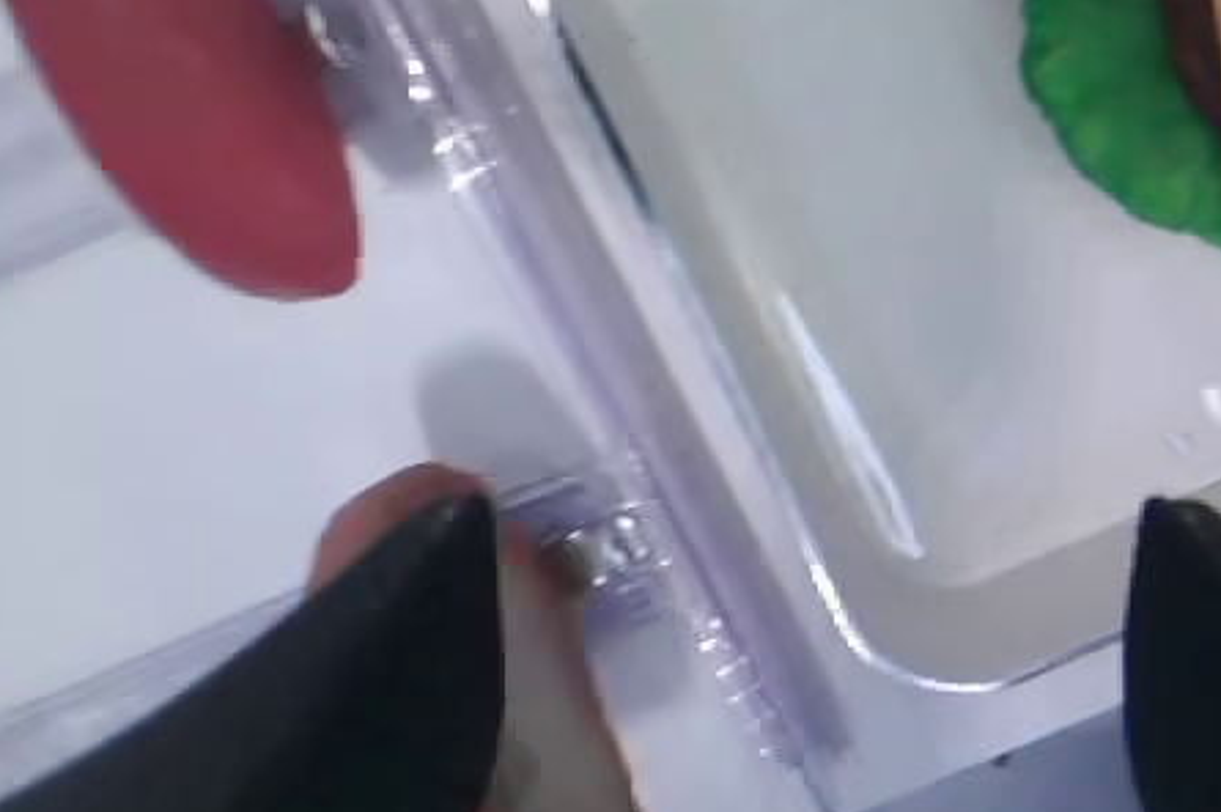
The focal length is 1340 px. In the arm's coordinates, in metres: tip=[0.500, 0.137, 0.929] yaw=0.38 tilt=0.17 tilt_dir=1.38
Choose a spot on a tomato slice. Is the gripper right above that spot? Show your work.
Tomato slice: pixel (168, 42)
Spot straight below the gripper: (734, 215)
Offset right in the image ≈ -0.078 m
Offset up in the image ≈ 0.041 m
Image right, in the arm's axes = (cos(yaw), sin(yaw)) = (cos(0.38), sin(0.38)) = (0.929, 0.371)
Image up, in the arm's axes = (-sin(yaw), cos(yaw)) = (-0.371, 0.929)
Move = offset right · image right + offset up · image up = -0.078 · (0.929, 0.371) + 0.041 · (-0.371, 0.929) = (-0.088, 0.009) m
Target = tip + move = (0.500, 0.137) + (-0.088, 0.009) = (0.412, 0.146) m
Length of the move = √((-0.088)² + 0.009²) = 0.088 m
Lined up (within 0.02 m)? 0.088 ≥ 0.02, so no
